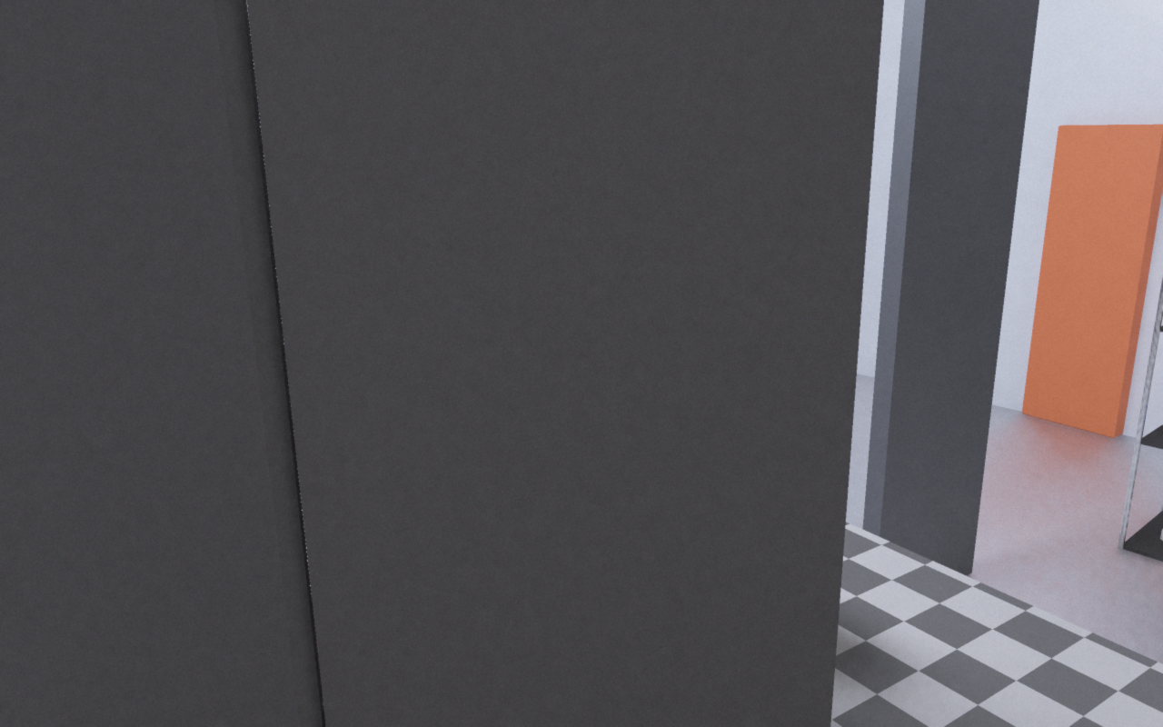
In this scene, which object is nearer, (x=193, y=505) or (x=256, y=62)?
(x=256, y=62)

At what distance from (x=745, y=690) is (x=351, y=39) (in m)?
0.349

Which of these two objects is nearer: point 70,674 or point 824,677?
point 70,674

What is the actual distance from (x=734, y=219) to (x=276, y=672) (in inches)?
10.45

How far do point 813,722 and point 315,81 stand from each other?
393 millimetres

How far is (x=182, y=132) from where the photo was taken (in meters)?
0.296

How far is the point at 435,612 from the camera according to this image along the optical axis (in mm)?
365

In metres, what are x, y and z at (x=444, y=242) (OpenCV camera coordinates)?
(-0.052, -0.046, 0.328)

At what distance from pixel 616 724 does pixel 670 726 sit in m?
0.030

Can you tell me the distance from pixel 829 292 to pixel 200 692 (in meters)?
0.326

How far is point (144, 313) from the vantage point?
1.057ft

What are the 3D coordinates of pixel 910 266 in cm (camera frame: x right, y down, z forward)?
(64.7, -19.0, 169.2)

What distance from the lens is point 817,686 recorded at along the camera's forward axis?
45.1 cm

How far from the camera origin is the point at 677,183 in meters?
0.354

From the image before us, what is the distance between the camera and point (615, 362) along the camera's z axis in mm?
365

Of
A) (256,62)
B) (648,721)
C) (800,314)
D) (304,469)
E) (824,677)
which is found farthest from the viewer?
(824,677)

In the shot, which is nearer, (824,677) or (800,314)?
(800,314)

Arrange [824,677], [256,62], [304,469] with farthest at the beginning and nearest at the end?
[824,677], [304,469], [256,62]

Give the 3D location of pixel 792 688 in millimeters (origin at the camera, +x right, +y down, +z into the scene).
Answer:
(109, 168, 445)

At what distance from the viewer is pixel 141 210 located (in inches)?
12.21

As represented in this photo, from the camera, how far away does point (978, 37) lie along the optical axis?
1.656 meters

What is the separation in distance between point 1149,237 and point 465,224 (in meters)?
3.118

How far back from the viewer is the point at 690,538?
0.400 metres
